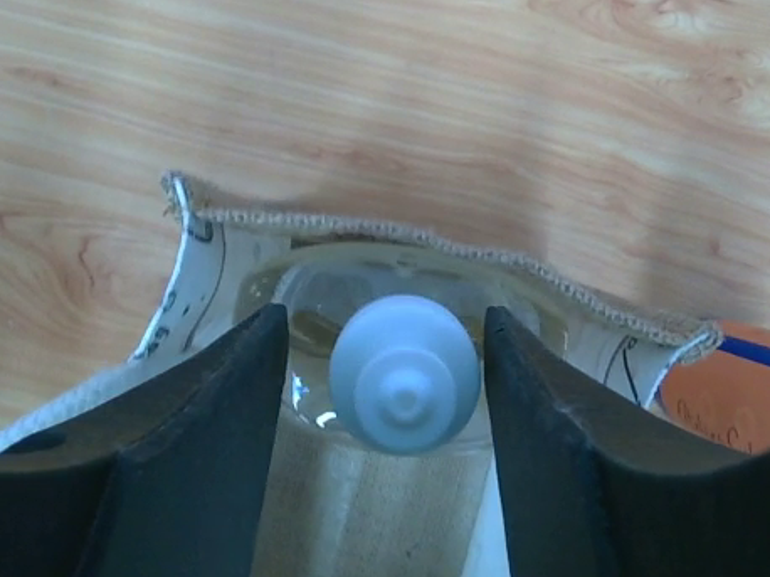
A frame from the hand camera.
1. Do you know how wide the white cap near (404, 369) is?
[1] 4 millimetres
[2] 29 millimetres
[3] 7 millimetres
[4] 14 millimetres
2
